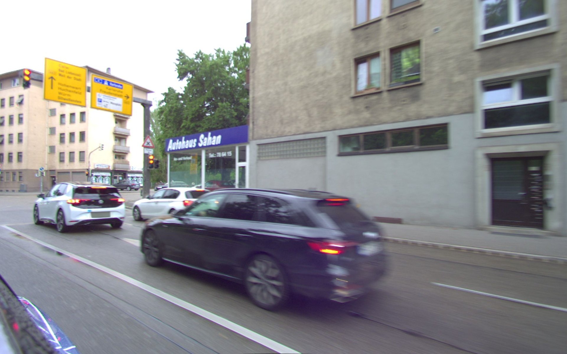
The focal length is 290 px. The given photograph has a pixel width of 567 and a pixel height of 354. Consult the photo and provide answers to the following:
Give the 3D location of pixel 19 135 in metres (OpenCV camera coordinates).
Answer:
(-39.84, -5.98, 45.15)

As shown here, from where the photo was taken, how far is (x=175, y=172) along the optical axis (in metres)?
66.5

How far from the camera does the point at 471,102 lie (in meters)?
9.49

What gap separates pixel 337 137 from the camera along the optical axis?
12.5m

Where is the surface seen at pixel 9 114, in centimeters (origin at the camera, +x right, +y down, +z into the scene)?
(-4216, -927, 4600)

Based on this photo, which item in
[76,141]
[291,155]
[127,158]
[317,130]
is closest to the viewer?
[317,130]

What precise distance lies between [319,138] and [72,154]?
45471mm

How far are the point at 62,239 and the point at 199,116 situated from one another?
2080cm

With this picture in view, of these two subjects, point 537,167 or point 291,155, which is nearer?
point 537,167

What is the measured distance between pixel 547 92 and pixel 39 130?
58.4 meters

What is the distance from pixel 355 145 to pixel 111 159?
149 feet

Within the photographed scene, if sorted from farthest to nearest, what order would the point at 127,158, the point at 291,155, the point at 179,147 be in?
1. the point at 127,158
2. the point at 179,147
3. the point at 291,155

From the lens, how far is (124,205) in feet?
32.3

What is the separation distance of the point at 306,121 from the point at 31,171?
162ft

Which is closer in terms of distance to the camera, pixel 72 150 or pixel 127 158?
pixel 72 150

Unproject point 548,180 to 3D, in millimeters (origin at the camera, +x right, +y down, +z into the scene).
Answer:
(7810, 115, 8544)

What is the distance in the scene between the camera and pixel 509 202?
913cm

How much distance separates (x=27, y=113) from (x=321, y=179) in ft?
169

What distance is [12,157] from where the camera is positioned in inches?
1836

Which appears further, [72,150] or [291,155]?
[72,150]

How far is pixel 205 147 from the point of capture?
1800 centimetres

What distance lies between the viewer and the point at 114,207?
9.43 meters

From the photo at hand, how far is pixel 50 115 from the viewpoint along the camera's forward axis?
46.7 meters
